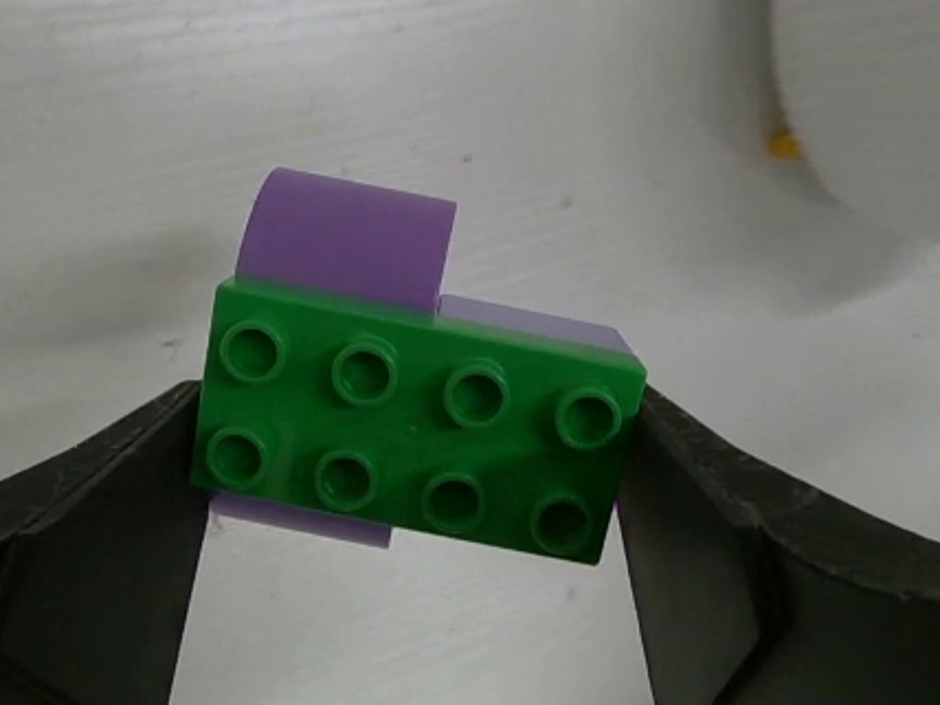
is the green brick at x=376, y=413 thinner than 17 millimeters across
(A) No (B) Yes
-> (A)
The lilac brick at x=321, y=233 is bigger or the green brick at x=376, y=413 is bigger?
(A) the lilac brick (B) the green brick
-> (B)
